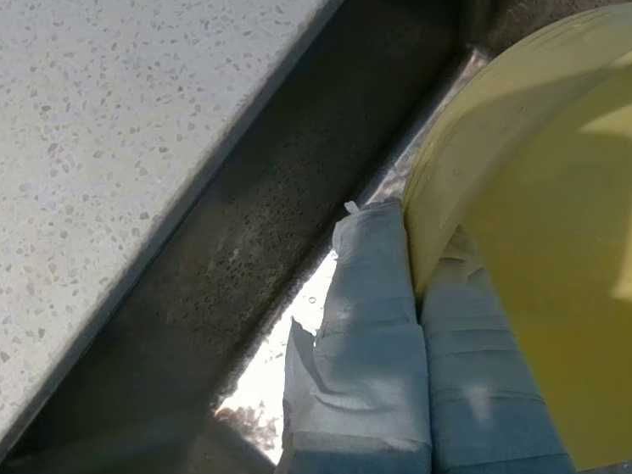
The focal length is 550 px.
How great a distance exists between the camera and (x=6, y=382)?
0.233 m

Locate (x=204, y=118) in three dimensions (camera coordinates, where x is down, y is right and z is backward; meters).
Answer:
(-0.050, -0.047, -0.236)

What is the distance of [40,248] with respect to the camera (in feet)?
0.784

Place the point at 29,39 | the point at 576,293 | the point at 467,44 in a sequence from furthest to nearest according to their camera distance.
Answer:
1. the point at 467,44
2. the point at 29,39
3. the point at 576,293

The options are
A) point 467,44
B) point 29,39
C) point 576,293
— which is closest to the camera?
point 576,293

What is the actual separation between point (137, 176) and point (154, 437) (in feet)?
0.699

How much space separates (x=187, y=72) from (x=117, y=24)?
0.133 feet

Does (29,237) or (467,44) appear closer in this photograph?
(29,237)

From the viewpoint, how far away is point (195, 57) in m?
0.240

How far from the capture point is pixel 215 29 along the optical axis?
24.1cm

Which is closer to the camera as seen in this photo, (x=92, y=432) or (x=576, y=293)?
(x=576, y=293)

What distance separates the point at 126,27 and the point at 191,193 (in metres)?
0.079

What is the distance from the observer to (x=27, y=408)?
0.765 feet

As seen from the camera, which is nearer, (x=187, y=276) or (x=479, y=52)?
(x=187, y=276)

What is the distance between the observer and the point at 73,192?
240mm

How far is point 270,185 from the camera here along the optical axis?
11.99 inches

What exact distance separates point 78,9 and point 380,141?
23.2 cm

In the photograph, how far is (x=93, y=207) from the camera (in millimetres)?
238

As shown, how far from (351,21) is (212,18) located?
2.61 inches

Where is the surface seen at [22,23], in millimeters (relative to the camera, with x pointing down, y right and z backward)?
(-95, -130, -255)

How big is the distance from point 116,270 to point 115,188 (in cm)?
3.5

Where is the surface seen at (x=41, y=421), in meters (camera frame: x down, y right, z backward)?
(0.082, -0.120, -0.247)

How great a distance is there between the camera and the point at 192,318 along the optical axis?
322 mm
